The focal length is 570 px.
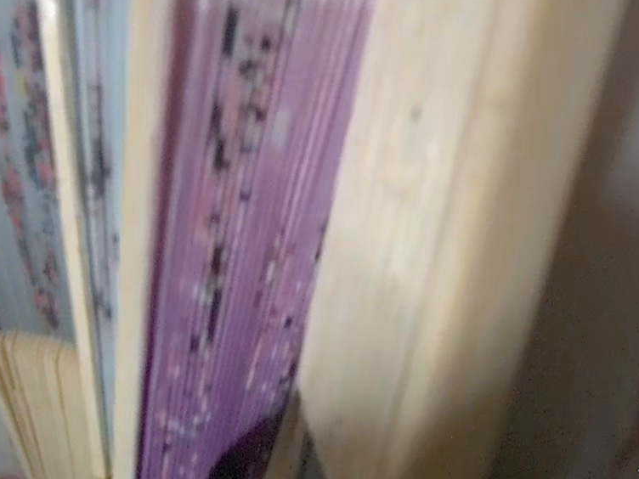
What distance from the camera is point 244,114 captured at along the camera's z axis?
0.063 metres

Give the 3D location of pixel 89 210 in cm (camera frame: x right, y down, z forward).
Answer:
(-3.0, -0.4, 7.5)

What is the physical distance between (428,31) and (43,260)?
83 mm

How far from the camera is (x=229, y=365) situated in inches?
3.21

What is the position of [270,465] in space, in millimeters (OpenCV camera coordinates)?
(-8, 32, 93)

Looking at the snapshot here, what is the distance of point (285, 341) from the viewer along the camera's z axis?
8.1cm

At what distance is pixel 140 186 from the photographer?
0.066 m

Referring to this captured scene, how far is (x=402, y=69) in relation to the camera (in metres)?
0.054

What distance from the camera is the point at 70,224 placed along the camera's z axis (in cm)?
7.7

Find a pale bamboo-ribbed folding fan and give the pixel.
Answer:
(465, 163)

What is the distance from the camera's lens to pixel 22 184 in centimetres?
9.7

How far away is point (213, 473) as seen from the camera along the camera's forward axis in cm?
9.3
